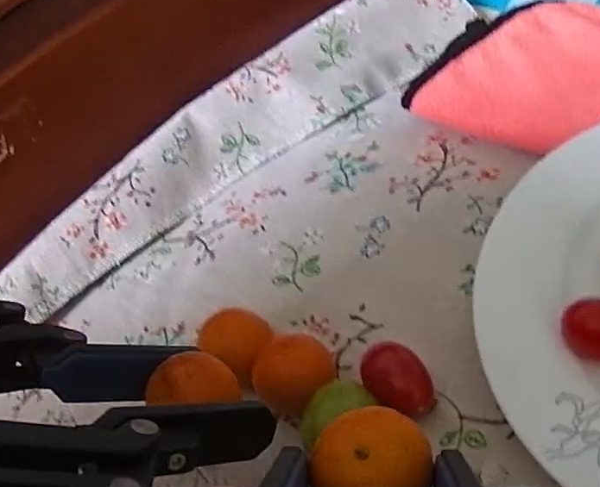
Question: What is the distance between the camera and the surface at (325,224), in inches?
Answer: I'd say 11.8 in.

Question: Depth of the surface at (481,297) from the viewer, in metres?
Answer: Around 0.215 m.

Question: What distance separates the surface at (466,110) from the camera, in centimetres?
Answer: 29.9 cm or so.

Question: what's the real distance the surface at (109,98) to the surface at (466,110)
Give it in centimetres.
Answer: Estimated: 20.5 cm.

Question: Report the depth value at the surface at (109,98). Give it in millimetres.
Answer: I'd estimate 365 mm.

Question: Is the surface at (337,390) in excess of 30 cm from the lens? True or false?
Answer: False.

